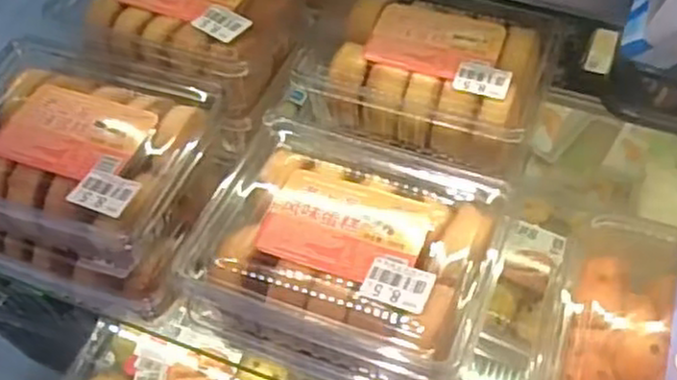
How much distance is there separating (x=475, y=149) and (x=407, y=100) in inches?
2.44

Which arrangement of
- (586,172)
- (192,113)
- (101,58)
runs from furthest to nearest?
(586,172)
(101,58)
(192,113)

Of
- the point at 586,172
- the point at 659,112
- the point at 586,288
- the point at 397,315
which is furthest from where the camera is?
the point at 586,172

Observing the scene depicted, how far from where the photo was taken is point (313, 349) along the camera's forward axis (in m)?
0.473

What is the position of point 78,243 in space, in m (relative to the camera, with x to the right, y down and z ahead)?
(-0.176, 0.036, 0.513)

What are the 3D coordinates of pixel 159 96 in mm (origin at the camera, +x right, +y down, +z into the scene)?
(-129, -68, 547)

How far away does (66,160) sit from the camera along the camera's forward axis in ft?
1.641

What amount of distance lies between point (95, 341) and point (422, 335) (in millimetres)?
441

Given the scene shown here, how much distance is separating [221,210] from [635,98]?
1.352ft

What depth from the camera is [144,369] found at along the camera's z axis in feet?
2.299

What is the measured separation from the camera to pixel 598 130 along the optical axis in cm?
101.9

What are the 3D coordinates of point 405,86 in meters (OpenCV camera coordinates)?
(0.050, -0.077, 0.555)

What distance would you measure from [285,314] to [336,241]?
5.5cm

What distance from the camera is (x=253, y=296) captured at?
1.501ft

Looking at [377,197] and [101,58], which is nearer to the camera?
[377,197]

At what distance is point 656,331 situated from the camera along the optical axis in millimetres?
434

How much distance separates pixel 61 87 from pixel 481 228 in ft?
1.044

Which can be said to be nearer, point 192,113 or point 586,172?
point 192,113

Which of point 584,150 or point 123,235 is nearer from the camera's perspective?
point 123,235

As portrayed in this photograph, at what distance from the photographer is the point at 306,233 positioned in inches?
18.49

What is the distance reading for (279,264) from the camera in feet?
1.505

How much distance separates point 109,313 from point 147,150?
5.23 inches

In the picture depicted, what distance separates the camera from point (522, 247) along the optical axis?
0.820m
